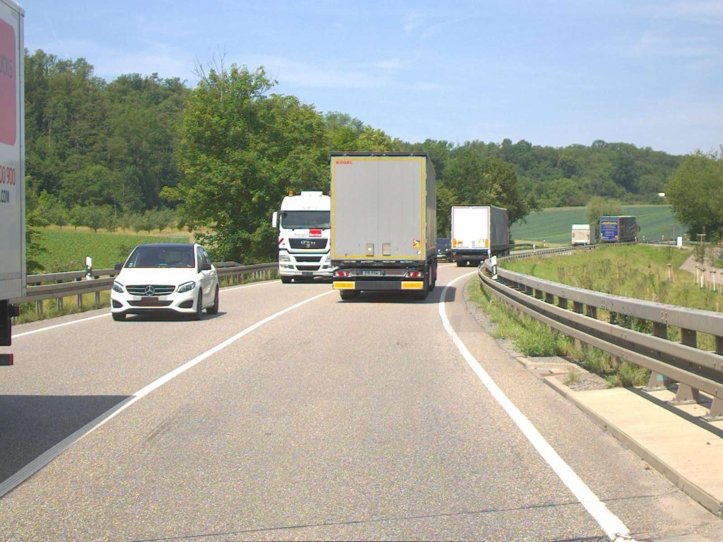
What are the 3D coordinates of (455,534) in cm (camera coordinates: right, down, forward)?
(51, 142, 841)

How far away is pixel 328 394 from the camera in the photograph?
15.9 meters

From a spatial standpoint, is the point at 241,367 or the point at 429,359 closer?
the point at 241,367

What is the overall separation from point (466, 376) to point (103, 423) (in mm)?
6329

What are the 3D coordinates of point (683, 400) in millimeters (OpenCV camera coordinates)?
(2966, 1181, 14290)

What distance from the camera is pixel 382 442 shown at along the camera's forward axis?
1219 cm

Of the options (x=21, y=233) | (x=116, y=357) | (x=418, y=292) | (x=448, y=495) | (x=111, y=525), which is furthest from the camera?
(x=418, y=292)

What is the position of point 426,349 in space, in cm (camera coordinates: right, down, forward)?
(98, 117, 2341)

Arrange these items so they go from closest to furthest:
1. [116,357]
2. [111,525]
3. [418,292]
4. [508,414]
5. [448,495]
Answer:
[111,525] < [448,495] < [508,414] < [116,357] < [418,292]

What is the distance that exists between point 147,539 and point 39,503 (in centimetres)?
135

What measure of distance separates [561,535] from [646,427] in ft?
14.1

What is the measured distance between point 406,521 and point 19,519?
2213mm

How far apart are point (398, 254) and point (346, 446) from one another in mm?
27968

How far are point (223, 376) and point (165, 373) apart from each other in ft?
2.87

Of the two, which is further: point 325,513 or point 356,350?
point 356,350

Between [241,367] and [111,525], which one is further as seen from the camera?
[241,367]

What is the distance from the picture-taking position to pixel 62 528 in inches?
336

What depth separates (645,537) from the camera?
27.4 feet

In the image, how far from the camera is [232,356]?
2125 centimetres

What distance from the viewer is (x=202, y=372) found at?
1854cm

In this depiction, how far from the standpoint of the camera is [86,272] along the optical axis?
3641 centimetres

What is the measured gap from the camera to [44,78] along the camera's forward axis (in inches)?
543

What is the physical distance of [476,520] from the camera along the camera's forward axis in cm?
883
